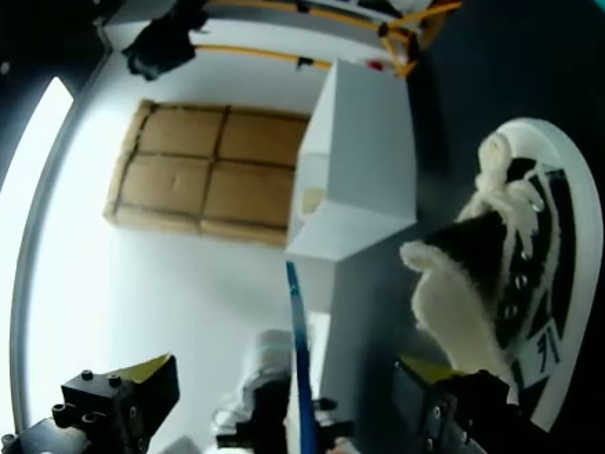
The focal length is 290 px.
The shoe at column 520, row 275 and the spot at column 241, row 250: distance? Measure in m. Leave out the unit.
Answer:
1.52
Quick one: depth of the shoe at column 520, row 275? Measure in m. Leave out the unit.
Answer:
0.12
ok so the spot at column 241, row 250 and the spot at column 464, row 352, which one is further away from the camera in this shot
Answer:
spot at column 241, row 250
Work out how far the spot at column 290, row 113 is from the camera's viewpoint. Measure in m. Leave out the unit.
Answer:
1.67
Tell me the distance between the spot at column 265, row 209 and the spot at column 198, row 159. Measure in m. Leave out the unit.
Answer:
0.48
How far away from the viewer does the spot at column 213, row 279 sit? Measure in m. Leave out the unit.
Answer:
1.51
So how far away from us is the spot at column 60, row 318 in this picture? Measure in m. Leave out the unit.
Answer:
1.30
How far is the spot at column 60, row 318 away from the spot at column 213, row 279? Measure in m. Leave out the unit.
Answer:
1.08
